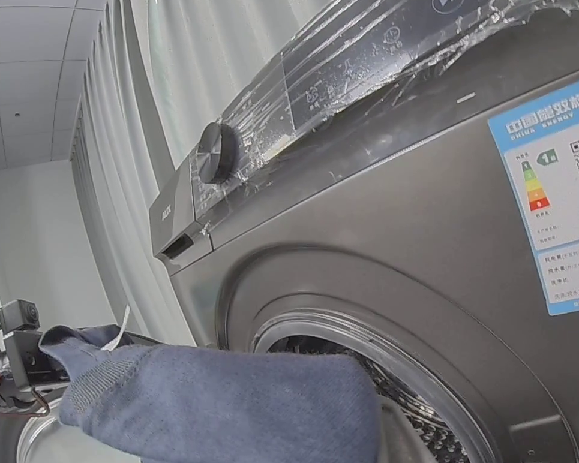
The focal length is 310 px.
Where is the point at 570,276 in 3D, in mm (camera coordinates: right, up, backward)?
(134, -22, -111)

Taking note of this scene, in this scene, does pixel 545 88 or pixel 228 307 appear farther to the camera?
pixel 228 307

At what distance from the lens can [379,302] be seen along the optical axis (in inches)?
8.35

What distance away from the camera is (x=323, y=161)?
0.683 feet

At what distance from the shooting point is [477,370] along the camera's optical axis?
0.17m

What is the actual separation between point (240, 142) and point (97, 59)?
2.75 metres

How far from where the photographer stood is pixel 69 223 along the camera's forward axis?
3468mm

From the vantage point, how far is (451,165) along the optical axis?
0.15 m

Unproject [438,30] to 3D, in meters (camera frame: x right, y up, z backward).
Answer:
(0.069, 0.101, -0.126)

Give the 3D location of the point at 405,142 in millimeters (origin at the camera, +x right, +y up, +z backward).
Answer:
(64, 50, -162)

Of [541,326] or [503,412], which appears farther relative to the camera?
[503,412]

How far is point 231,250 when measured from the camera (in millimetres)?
328

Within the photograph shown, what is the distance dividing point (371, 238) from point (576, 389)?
6.20 inches

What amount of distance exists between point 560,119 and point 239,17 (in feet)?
3.88

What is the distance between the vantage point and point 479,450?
0.17 meters

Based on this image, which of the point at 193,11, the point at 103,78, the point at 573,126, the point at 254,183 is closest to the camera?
the point at 573,126

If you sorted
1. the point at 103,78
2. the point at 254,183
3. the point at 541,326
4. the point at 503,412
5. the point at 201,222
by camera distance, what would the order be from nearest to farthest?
1. the point at 541,326
2. the point at 503,412
3. the point at 254,183
4. the point at 201,222
5. the point at 103,78

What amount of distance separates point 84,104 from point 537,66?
11.449 ft

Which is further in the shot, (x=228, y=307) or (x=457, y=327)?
(x=228, y=307)

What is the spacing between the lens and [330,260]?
0.23 meters

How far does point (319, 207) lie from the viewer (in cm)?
22.2

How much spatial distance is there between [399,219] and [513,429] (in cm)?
16.7

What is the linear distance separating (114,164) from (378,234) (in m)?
2.41
